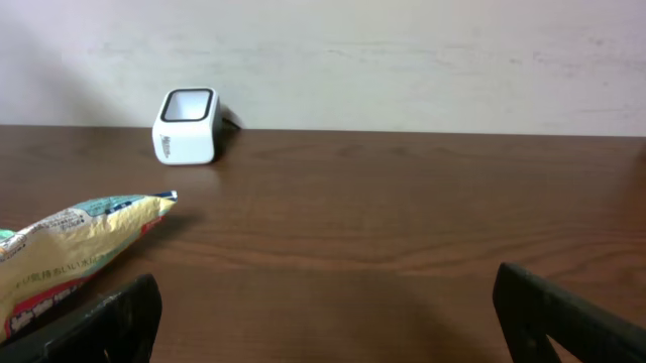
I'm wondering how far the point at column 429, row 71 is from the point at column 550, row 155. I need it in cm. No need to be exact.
23 cm

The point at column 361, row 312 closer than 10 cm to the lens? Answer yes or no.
no

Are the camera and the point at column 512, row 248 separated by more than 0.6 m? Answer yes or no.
no

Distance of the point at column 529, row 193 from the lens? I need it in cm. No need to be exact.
42 cm

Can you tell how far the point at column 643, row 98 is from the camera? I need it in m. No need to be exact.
0.54 m

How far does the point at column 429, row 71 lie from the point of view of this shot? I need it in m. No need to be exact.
0.54 m

